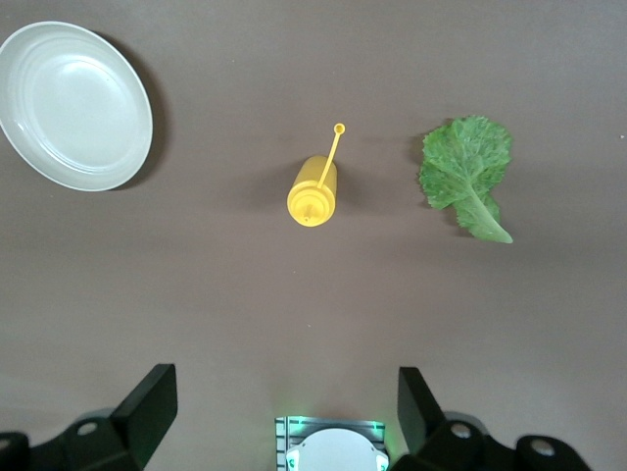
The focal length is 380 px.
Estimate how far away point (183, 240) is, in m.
0.552
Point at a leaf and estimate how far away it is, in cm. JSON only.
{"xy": [466, 151], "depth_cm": 46.3}
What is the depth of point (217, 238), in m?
0.547
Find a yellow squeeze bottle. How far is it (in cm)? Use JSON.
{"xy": [312, 193], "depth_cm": 35.9}
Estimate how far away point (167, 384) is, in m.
0.142
